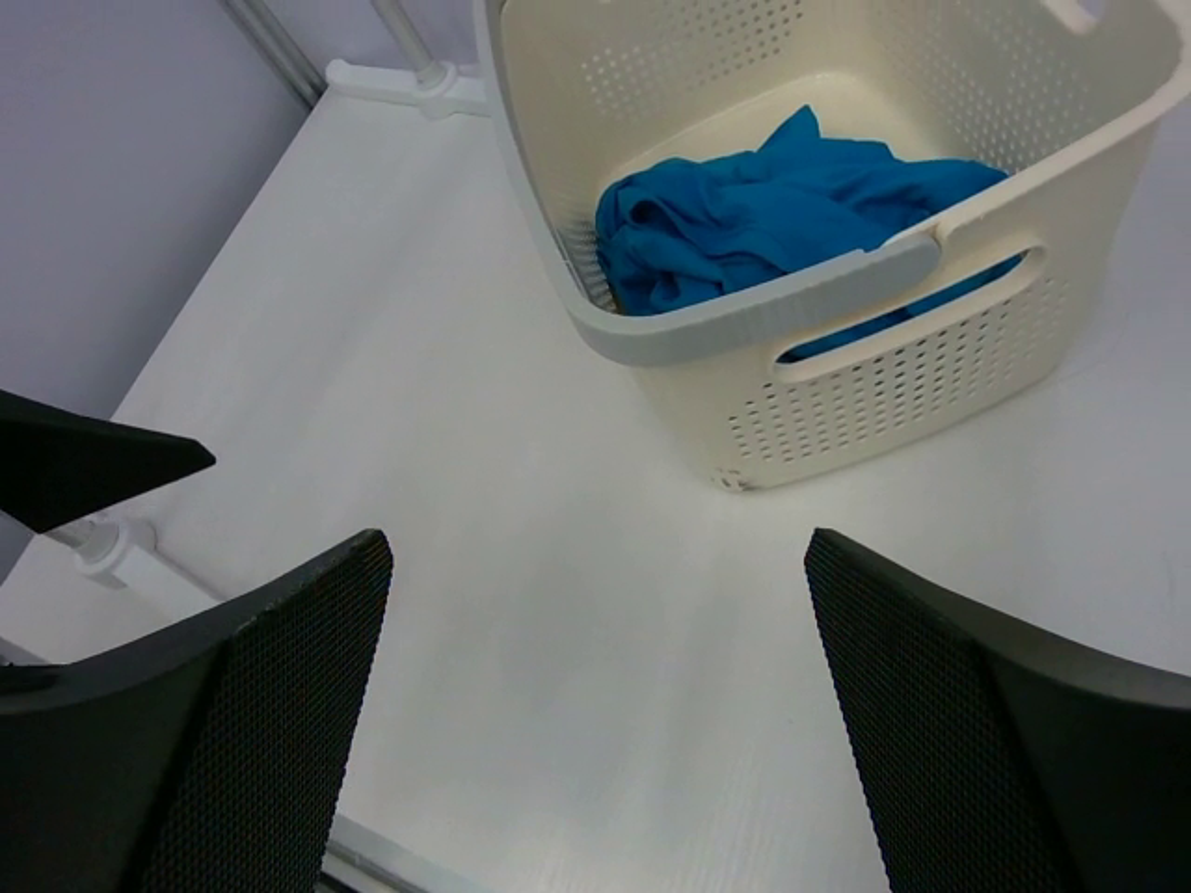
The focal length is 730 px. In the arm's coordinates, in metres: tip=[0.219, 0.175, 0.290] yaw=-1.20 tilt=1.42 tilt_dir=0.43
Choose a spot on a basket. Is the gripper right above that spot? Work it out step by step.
Basket: at (1048, 92)
Spot straight below the gripper: (798, 751)
Gap right in the picture ≈ 0.182 m
Gap up in the picture ≈ 0.277 m
Picture right, in the arm's axes = (cos(yaw), sin(yaw)) = (cos(-1.20), sin(-1.20)) = (0.362, -0.932)
Picture up, in the arm's axes = (-sin(yaw), cos(yaw)) = (0.932, 0.362)
Move = gap right × picture right + gap up × picture up = 0.182 × (0.362, -0.932) + 0.277 × (0.932, 0.362) = (0.324, -0.069) m
Target = tip + move = (0.219, 0.175) + (0.324, -0.069) = (0.543, 0.106) m
Length of the move = √(0.324² + (-0.069)²) = 0.331 m
Lined up (within 0.02 m)? 0.331 ≥ 0.02, so no
